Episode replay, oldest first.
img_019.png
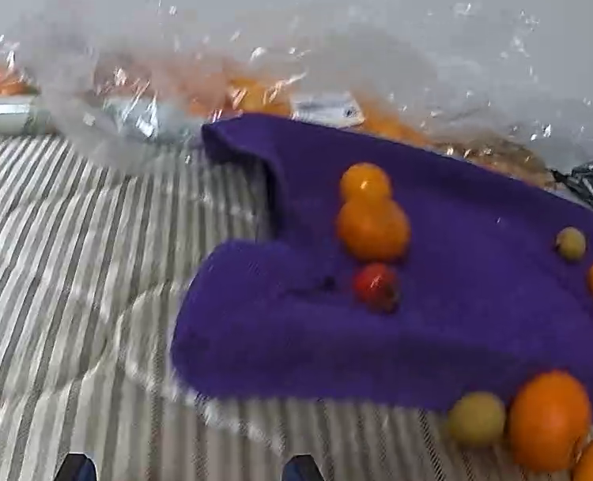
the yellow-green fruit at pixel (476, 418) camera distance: 176 mm
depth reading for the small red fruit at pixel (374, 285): 219 mm
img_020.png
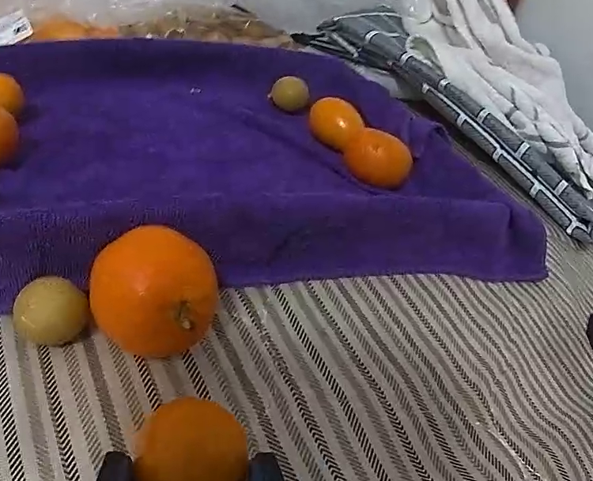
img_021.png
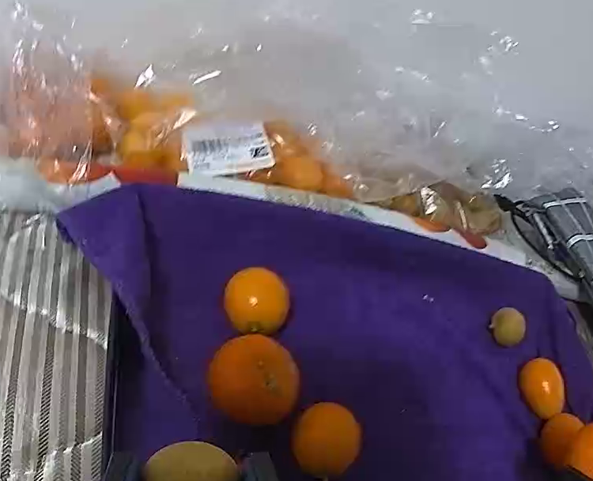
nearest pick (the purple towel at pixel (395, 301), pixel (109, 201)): Pixel (109, 201)
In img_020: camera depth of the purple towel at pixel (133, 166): 230 mm
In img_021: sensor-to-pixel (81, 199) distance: 242 mm
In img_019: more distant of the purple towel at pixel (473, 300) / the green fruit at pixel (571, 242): The green fruit
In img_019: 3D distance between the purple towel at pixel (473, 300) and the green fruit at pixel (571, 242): 153 mm
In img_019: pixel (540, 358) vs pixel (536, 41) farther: Pixel (536, 41)
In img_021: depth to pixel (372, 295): 302 mm
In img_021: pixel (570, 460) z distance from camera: 192 mm
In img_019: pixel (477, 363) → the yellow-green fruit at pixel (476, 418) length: 21 mm
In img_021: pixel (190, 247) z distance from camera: 253 mm
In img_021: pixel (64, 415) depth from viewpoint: 179 mm
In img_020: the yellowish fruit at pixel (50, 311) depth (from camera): 134 mm
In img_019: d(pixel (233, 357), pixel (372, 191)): 160 mm
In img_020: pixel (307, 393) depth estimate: 160 mm
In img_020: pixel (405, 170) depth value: 271 mm
